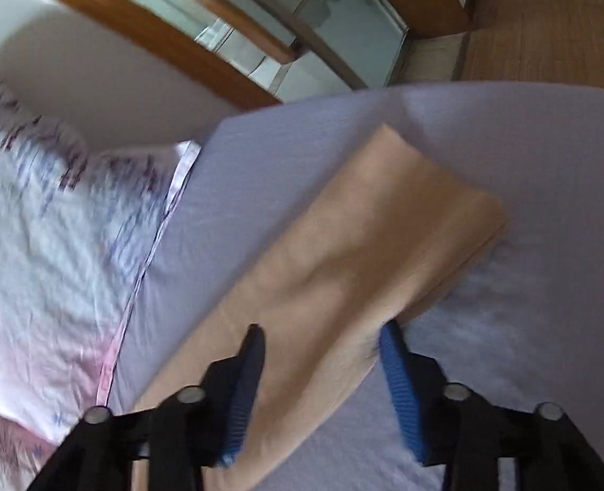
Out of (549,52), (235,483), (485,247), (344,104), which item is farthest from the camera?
(549,52)

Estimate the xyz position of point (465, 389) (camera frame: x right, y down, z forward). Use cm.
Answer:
(4.3, 3.8, 7.4)

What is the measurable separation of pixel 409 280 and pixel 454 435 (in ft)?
0.219

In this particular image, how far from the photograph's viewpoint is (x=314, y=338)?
14.8 cm

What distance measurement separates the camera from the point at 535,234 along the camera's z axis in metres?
0.096

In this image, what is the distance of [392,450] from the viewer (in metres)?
0.103

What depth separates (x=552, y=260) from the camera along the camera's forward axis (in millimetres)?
88

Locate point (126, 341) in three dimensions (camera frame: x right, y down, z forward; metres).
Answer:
(-0.214, 0.114, 0.348)

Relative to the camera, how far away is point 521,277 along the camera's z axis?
0.095 m

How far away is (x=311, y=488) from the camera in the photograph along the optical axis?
0.119m

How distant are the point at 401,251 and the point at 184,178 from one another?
0.957ft

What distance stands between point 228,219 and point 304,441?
0.175 m

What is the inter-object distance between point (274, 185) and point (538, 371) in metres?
0.192

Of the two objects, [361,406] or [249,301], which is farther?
[249,301]

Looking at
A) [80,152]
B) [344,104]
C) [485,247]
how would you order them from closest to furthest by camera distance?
1. [485,247]
2. [344,104]
3. [80,152]

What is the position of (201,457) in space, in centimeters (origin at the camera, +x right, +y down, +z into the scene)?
(-2.4, 4.9, 6.3)

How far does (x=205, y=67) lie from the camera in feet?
1.622

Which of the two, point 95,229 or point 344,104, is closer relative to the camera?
point 344,104

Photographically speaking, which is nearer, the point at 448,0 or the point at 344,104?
the point at 344,104

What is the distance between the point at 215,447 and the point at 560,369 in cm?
10.2

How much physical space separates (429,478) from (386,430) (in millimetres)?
26

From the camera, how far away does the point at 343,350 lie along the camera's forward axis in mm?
131

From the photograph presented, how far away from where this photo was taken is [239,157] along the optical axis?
286 millimetres
